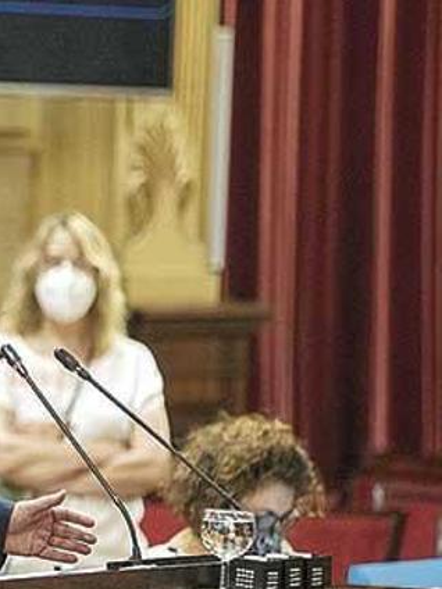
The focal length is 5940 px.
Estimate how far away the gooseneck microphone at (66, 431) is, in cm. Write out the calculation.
Edges: (6, 342), (143, 556)
Actual span across the line of sight ~ 41.4 cm
Span in the image = sqrt((143 - 6)**2 + (556 - 342)**2) = 254 px
Depth = focal length * actual span / span in the image = 5940 * 41.4 / 254 = 968.2 cm
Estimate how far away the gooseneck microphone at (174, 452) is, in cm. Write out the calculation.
Edges: (55, 349), (238, 509)
Actual span across the line of sight ~ 40.4 cm
Span in the image = sqrt((238 - 55)**2 + (509 - 349)**2) = 243 px
Depth = focal length * actual span / span in the image = 5940 * 40.4 / 243 = 987.6 cm
